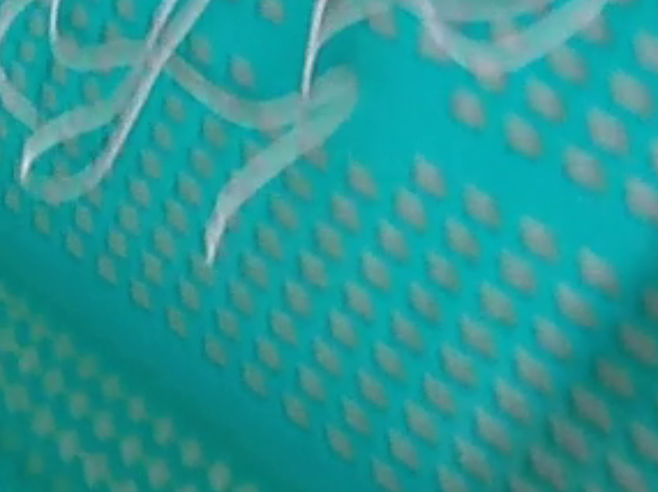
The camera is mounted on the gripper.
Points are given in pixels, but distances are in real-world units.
Input: how far pixel (33,442) from pixel (5,317)
Output: 5.4 cm
Input: What's the z-distance of pixel (63,17) from the camera?
Output: 27.8 cm
Input: Pixel (303,366) and pixel (640,26): which of them is farther from the lens?
Output: Pixel (303,366)
